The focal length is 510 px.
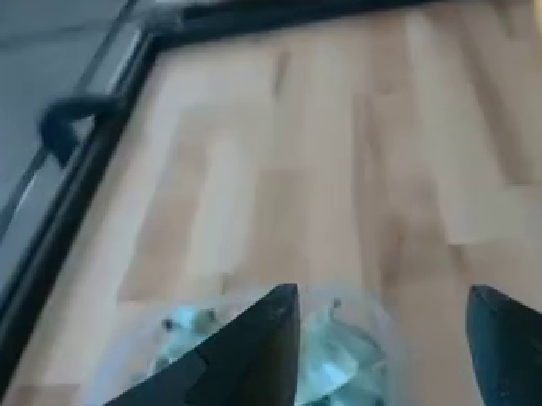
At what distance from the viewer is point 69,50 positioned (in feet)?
9.473

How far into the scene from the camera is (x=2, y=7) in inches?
142.37

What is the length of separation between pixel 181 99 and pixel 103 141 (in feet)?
0.285

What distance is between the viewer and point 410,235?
0.316 meters

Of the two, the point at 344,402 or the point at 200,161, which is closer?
the point at 344,402

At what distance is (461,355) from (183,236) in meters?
0.209

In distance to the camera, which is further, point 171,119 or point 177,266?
point 171,119

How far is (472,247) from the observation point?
0.295 meters

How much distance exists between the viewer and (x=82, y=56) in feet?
9.141

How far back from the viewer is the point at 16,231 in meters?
1.926

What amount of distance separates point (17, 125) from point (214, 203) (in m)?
2.369

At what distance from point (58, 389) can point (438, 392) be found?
0.720 feet

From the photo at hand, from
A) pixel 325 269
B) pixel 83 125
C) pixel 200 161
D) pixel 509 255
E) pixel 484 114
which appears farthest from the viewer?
pixel 83 125

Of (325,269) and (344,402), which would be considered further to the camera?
(325,269)

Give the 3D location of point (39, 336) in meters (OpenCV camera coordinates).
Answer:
(-0.148, 0.087, 0.345)

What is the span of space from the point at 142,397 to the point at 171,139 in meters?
0.415

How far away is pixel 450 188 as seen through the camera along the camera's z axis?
332mm

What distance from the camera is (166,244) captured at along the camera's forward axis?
37.2 cm

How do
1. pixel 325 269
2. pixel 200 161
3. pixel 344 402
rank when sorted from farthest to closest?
pixel 200 161
pixel 325 269
pixel 344 402

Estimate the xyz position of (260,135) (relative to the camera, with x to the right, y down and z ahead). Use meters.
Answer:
(-0.008, -0.057, 0.434)

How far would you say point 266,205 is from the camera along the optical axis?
1.221ft

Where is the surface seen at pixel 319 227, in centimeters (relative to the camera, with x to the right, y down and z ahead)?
(3.4, 1.6, 34.3)

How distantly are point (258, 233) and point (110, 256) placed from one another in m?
0.111
